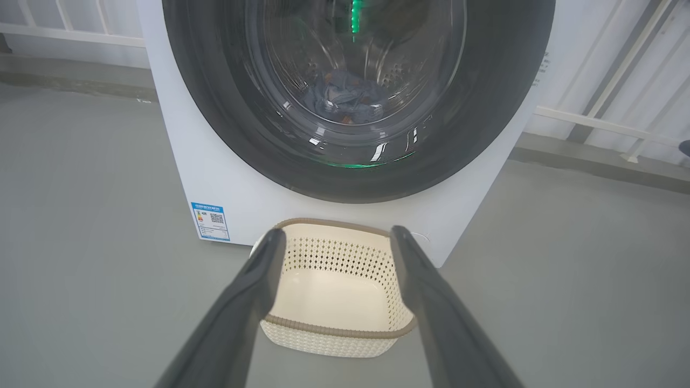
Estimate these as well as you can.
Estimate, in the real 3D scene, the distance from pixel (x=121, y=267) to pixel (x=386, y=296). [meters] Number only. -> 0.553
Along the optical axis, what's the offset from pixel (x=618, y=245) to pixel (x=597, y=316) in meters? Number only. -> -0.229
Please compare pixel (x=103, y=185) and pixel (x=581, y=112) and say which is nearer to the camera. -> pixel (x=103, y=185)
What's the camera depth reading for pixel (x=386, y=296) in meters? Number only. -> 0.552
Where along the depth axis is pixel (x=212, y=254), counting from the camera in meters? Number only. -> 0.583
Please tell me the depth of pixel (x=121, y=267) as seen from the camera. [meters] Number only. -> 0.522
